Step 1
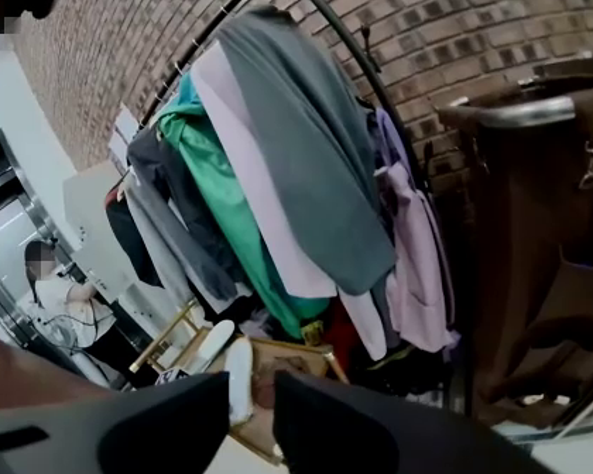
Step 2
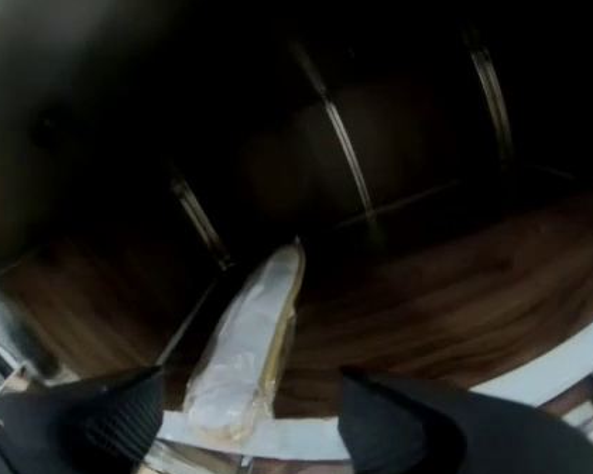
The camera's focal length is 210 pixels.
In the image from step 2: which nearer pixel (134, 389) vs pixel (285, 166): pixel (134, 389)
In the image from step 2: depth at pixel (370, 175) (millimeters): 430
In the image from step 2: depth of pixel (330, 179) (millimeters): 441
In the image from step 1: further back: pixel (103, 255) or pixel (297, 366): pixel (103, 255)
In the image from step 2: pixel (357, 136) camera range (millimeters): 407
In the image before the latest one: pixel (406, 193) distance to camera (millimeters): 382
